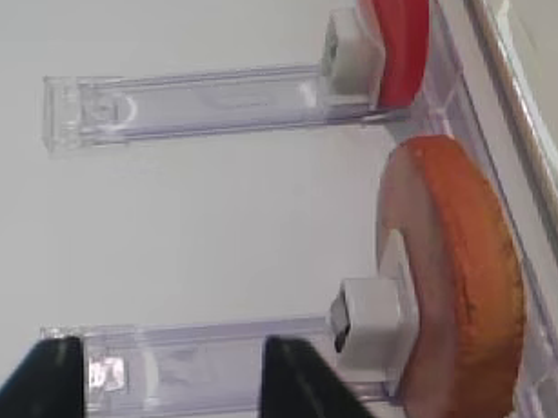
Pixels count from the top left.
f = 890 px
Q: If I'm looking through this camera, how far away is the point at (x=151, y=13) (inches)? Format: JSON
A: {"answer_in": 16.9}
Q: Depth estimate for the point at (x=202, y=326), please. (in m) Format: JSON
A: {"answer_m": 0.339}
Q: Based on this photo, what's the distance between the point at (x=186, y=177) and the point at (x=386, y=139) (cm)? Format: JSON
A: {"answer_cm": 8.8}
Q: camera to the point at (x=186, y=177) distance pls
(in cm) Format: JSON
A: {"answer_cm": 37.7}
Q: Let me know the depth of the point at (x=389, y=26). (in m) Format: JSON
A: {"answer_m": 0.360}
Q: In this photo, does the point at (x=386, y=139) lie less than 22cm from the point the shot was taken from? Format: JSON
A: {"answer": false}
